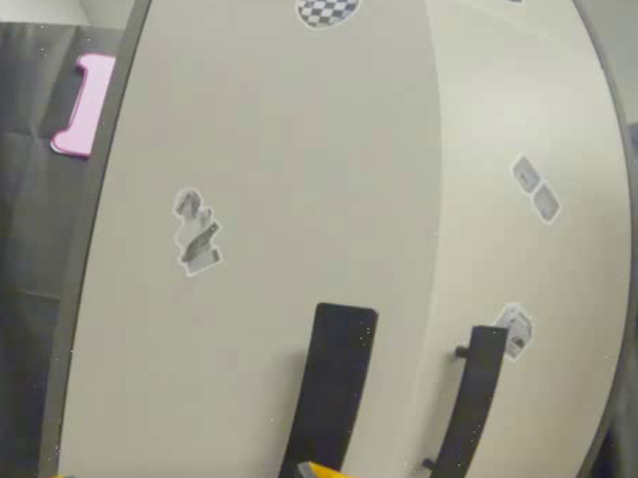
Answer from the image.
Need depth of point (89, 125) from the camera. (Unit: millimetres) Roughly is fine. Answer in JSON.
Answer:
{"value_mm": 947}
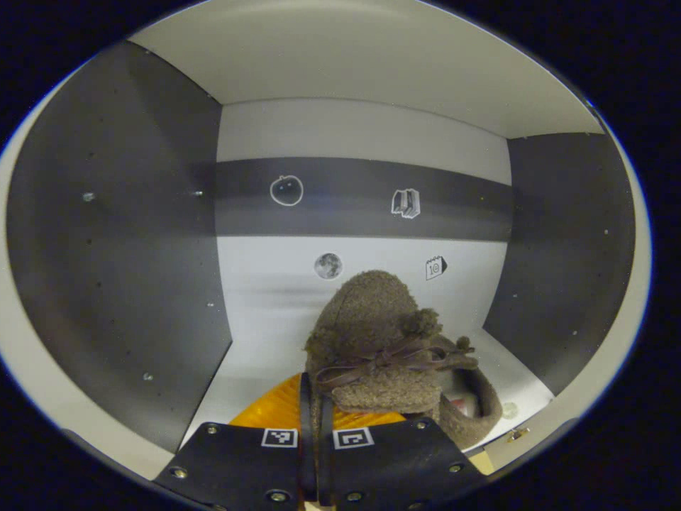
Need depth of the shoe cabinet at (123, 234) from the camera. (Unit: millimetres) Roughly is fine. Answer in JSON.
Answer:
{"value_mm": 108}
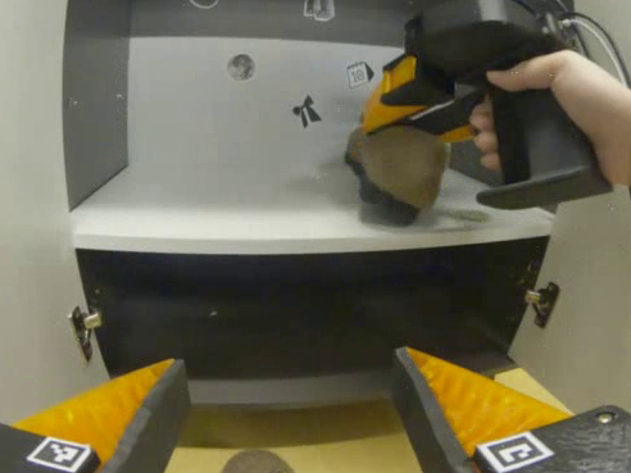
Need depth of point (58, 433) from the camera. (Unit: millimetres) Roughly is fine. Answer in JSON.
Answer:
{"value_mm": 93}
